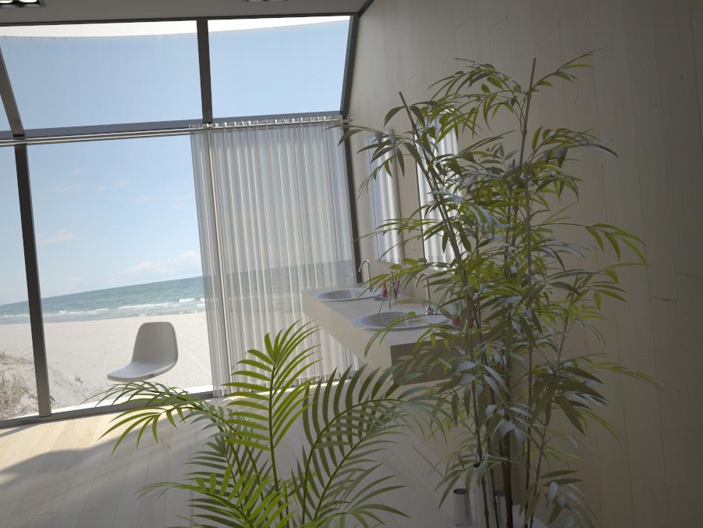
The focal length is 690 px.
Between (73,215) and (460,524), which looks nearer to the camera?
(460,524)

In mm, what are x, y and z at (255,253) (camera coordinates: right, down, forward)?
(-743, -83, 5339)

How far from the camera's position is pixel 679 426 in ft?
6.71

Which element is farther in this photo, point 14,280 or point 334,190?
point 14,280

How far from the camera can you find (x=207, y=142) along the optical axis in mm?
5158

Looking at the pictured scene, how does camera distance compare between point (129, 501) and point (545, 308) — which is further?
point (129, 501)

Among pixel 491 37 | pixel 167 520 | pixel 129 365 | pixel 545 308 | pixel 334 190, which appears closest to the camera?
pixel 545 308

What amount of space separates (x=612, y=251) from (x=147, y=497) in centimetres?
261

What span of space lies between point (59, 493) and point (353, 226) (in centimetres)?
285

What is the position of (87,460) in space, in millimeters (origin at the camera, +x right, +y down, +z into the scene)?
(-1588, 1177, 4220)

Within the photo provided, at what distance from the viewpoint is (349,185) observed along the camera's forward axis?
555cm

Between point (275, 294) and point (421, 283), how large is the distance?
5.25 ft

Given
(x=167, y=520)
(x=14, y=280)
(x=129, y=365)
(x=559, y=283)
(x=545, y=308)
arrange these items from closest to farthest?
(x=559, y=283)
(x=545, y=308)
(x=167, y=520)
(x=129, y=365)
(x=14, y=280)

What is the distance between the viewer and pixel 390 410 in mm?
1748

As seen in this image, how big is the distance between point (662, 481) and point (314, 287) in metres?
3.51

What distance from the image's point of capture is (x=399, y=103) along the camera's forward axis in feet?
13.7

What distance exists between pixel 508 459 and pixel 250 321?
3.55 meters

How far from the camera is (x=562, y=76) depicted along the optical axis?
1914 mm

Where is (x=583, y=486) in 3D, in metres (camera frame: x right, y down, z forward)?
(0.85, 0.81, 2.62)

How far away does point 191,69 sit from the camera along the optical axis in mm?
15024

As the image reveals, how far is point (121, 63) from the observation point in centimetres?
1472

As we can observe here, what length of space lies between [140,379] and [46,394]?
103 cm

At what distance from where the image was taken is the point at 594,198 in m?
2.31
